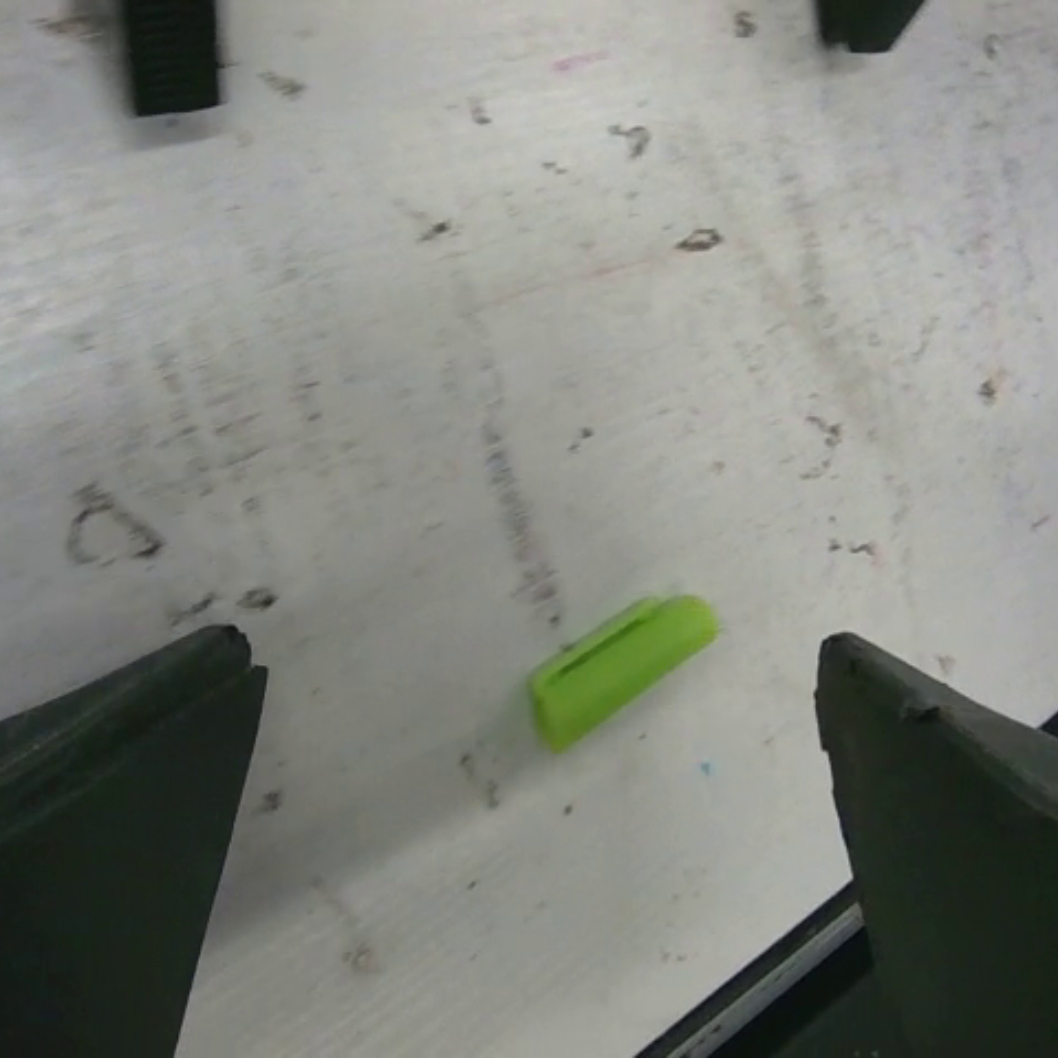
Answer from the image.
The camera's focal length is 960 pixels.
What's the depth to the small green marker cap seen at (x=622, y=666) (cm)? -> Approximately 18.8cm.
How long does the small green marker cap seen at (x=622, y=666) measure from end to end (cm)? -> It measures roughly 4.3cm.
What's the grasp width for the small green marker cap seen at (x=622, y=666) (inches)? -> 0.6in, roughly.
